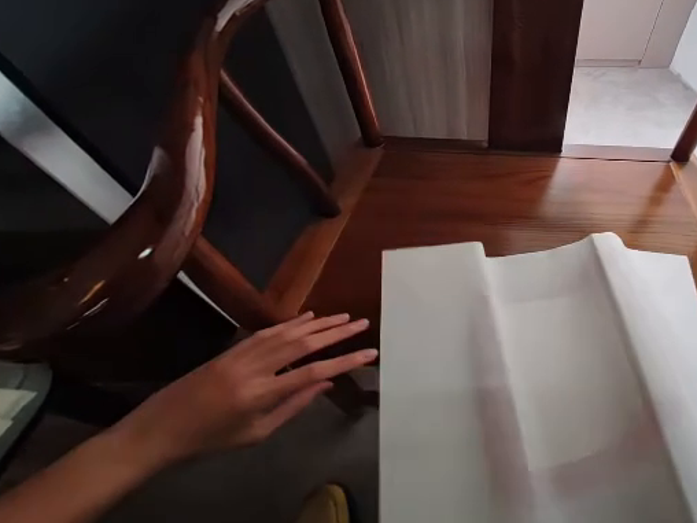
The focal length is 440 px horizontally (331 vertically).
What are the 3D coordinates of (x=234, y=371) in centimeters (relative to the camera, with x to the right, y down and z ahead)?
(-7.6, 10.2, 40.7)

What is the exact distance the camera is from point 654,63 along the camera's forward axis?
5.195ft

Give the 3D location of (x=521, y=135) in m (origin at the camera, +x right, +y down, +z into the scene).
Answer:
(0.257, -0.255, 0.612)

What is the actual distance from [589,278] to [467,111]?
480 mm

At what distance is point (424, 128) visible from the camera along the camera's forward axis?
0.776 meters

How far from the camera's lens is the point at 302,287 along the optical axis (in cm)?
56.0

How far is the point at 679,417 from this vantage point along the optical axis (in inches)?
10.62

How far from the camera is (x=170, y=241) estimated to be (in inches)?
12.97

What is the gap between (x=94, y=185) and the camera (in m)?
0.444

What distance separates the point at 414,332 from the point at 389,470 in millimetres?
126

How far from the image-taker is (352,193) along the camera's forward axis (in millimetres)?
642

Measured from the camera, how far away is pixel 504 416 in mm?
374

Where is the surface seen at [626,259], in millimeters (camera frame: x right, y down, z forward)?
(295, 9, 430)

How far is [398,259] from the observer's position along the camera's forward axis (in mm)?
492
